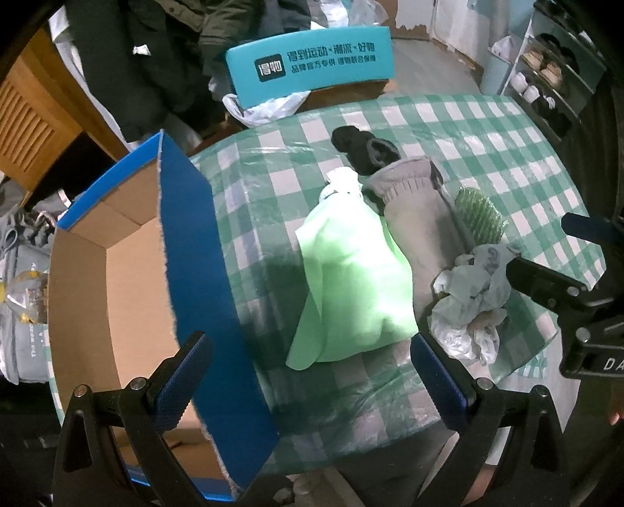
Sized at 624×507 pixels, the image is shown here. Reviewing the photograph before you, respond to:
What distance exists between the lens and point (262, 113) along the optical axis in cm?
39.5

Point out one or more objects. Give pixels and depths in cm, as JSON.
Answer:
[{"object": "open blue cardboard box", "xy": [195, 273], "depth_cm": 16.8}]

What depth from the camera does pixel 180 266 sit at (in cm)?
14.7

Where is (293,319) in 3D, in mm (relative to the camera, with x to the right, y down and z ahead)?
(-16, 53, 217)

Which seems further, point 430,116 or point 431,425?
point 430,116

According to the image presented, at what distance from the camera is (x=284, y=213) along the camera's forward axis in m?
0.252

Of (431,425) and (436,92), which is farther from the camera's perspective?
(436,92)

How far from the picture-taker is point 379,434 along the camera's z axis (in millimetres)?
172

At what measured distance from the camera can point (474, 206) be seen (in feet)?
0.774

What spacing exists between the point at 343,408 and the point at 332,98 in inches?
21.81

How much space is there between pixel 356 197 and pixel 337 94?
37.5 cm

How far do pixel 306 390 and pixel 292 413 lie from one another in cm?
2.7

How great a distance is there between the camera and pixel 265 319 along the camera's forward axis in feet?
0.717

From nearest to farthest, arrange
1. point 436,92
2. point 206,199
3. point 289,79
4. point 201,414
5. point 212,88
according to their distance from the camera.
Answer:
point 201,414 < point 206,199 < point 289,79 < point 212,88 < point 436,92

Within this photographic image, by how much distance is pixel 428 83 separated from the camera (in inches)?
32.79

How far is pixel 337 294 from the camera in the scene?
7.86 inches

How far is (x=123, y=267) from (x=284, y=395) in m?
0.282

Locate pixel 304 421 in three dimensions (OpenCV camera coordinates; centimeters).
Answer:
(-0.6, 14.7, 18.7)
